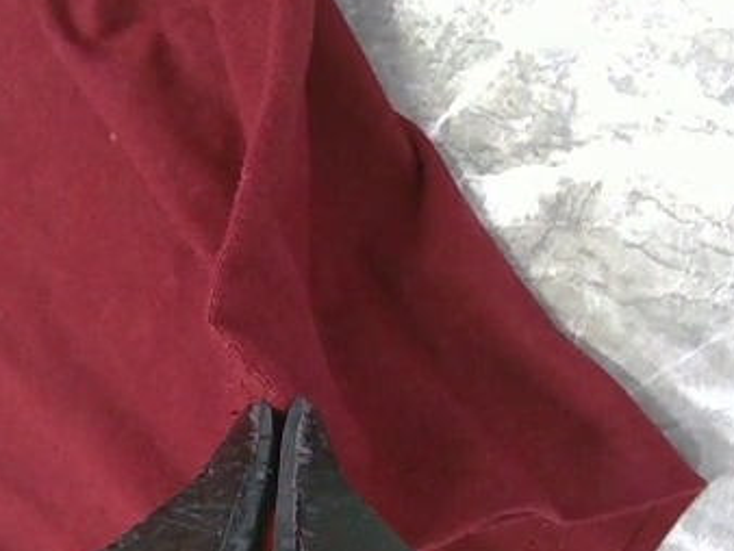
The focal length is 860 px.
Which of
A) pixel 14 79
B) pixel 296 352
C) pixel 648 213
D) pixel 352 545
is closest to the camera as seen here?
pixel 352 545

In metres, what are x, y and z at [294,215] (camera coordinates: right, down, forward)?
(-0.018, -0.015, 0.216)

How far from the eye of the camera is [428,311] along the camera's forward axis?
0.232 metres

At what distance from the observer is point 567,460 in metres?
0.228

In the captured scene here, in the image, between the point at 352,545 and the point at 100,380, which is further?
the point at 100,380

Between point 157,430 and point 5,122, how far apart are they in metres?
0.108

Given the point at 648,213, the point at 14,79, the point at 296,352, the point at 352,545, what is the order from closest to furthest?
1. the point at 352,545
2. the point at 296,352
3. the point at 648,213
4. the point at 14,79

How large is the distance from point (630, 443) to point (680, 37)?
102 millimetres

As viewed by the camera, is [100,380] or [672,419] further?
[100,380]

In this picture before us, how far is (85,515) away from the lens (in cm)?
28.4

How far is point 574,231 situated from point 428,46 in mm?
61

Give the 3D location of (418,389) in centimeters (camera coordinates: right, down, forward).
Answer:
(1.4, 3.1, 23.0)

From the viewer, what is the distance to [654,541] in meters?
0.230

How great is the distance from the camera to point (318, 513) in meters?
0.094

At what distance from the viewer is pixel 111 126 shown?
9.28 inches

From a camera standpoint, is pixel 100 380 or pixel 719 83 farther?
pixel 100 380

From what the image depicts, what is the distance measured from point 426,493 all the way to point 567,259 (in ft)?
0.236

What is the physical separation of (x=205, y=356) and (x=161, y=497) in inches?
2.09

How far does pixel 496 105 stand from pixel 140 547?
16.7 centimetres

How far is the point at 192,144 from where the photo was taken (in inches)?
9.12

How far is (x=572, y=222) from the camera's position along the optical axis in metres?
0.225

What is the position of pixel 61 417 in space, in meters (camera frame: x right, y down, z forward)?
(-0.103, 0.048, 0.279)

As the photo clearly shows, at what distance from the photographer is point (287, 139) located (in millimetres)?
215
